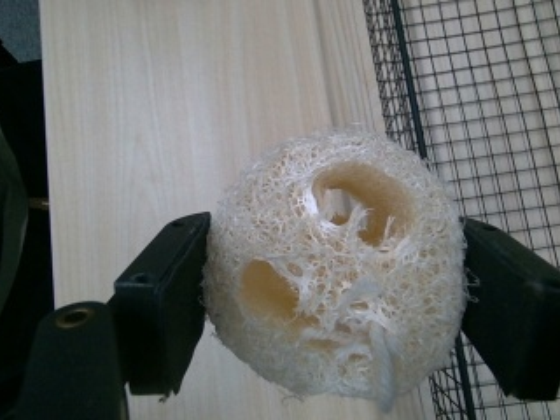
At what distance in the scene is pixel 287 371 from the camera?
0.073 meters

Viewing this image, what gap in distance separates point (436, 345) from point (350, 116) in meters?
0.215

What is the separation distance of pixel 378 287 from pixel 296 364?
2.1 cm

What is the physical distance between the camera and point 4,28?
0.969m

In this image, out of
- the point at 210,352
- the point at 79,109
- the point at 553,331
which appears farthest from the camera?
the point at 79,109

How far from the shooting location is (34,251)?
14.97 inches

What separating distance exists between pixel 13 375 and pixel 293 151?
0.415 m

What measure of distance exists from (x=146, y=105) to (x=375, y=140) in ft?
0.796

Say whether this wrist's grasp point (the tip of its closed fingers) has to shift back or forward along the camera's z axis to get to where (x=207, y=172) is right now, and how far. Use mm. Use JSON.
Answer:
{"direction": "forward", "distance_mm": 157}

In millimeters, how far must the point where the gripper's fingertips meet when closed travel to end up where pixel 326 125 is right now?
169

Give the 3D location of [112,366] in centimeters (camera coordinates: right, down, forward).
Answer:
(-2.3, 2.1, 5.2)

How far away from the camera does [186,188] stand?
0.269 meters

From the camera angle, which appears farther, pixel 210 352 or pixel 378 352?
pixel 210 352

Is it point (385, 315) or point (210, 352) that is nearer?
point (385, 315)

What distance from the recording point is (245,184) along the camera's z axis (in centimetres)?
7.9

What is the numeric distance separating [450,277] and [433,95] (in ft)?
0.733

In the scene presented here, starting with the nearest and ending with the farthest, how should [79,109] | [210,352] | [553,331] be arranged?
[553,331]
[210,352]
[79,109]

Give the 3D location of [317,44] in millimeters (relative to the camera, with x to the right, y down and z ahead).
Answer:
(28, -120, 276)

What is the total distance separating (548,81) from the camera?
0.838ft

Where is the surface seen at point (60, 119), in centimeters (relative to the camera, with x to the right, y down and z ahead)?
(-16.3, -6.7, 28.5)

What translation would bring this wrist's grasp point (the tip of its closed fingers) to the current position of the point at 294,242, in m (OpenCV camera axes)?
(-0.009, 0.000, -0.040)

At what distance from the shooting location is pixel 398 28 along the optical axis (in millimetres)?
237

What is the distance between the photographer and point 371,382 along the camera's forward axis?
0.069 m

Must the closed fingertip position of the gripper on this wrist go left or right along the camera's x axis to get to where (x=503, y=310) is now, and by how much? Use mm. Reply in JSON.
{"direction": "right", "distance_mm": 30}

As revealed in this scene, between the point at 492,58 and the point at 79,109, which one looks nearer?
the point at 492,58

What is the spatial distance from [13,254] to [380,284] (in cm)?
40.4

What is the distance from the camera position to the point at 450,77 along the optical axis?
26.2 centimetres
